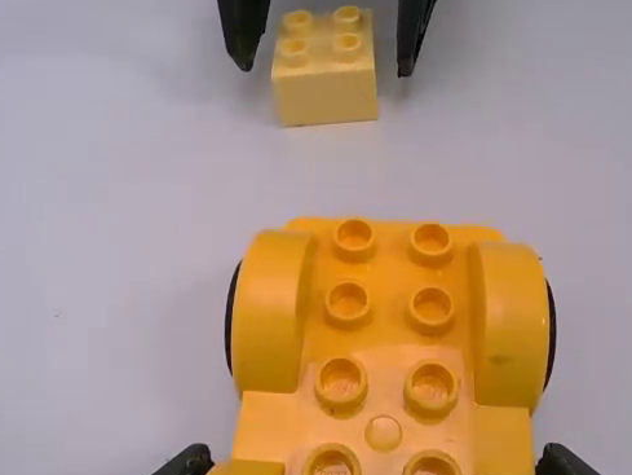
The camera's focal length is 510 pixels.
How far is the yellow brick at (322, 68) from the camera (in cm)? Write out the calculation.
True span ≈ 3.5 cm
Edge pixels: (319, 16), (327, 122)
Span in the image = √((327 - 319)² + (122 - 16)²) = 106 px
Depth = focal length · true span / span in the image = 510 · 3.5 / 106 = 16.8 cm
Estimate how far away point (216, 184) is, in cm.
15.9
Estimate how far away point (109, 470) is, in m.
0.11
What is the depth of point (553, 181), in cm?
14.9
